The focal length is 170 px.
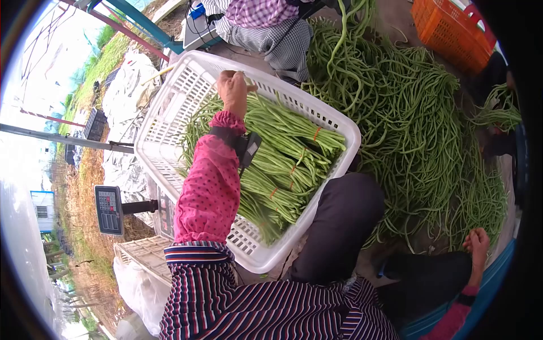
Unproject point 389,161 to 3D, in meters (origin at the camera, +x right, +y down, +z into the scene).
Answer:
(0.475, -0.017, 0.515)

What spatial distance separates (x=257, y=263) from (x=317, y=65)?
709mm

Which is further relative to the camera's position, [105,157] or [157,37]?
[105,157]

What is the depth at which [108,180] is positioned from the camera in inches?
56.08

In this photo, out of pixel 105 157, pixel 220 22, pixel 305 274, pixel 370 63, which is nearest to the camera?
pixel 305 274

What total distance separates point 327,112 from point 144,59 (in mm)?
2601

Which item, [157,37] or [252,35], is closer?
[252,35]

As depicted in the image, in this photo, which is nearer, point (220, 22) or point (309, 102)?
point (309, 102)

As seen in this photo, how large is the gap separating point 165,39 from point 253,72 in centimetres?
88.8

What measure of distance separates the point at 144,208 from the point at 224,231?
29.37 inches

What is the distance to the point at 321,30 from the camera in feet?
1.702

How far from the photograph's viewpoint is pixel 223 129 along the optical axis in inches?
12.18

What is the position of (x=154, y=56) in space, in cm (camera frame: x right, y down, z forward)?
(-144.8, -148.0, 168.5)

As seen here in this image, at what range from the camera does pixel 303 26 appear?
0.309 m

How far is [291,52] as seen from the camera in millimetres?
368

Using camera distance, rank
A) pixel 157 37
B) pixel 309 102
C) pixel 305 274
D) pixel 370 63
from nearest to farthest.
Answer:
pixel 305 274 → pixel 309 102 → pixel 370 63 → pixel 157 37

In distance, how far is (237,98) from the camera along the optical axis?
0.313 meters

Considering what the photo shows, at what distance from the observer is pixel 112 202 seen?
22.08 inches

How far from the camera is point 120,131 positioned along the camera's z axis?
1492mm

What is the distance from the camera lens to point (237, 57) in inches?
30.54

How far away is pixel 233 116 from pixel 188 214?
18.5 centimetres

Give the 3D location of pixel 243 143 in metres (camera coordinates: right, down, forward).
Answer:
(-0.033, -0.041, 0.313)

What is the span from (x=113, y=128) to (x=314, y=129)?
2245mm
